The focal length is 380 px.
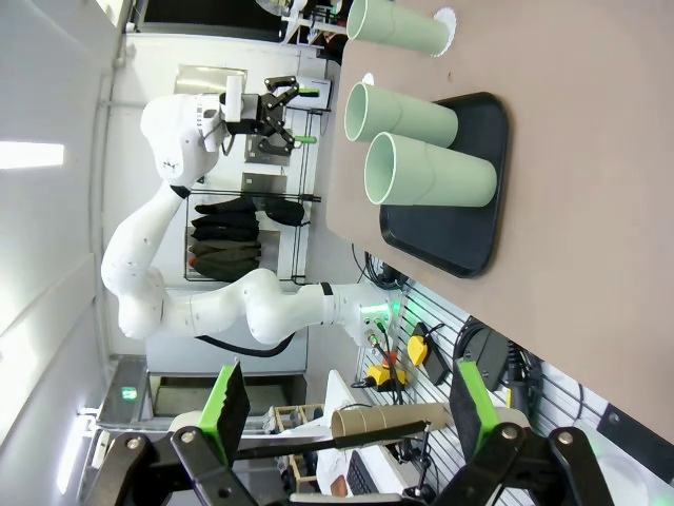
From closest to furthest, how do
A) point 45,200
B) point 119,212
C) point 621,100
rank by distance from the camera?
point 621,100, point 45,200, point 119,212

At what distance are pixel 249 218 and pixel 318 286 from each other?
3168mm

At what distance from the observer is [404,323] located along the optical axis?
983mm

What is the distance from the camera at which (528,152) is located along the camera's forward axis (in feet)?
1.355

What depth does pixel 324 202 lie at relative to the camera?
4047mm

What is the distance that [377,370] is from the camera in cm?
96.5

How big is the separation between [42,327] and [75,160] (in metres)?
1.694

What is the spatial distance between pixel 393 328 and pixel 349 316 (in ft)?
0.401

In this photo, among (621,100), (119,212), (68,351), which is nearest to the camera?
(621,100)

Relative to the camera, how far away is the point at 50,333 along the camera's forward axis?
2.669 metres

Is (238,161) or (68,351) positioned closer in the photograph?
(68,351)

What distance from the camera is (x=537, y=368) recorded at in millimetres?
551

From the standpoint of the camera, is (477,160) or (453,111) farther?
(453,111)

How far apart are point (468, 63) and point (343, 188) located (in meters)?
0.564

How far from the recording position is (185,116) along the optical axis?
0.609 meters

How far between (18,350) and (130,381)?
2.406 meters

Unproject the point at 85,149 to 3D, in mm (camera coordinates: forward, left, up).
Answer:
(3350, 2703, 1243)

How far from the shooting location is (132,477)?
89 millimetres

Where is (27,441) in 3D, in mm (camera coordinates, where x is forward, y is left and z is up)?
(2083, 2479, -1405)

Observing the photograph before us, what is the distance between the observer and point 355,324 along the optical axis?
1022mm

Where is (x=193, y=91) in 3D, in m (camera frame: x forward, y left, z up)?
(3.861, 1.657, 1.990)

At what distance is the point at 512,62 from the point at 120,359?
5.460 meters
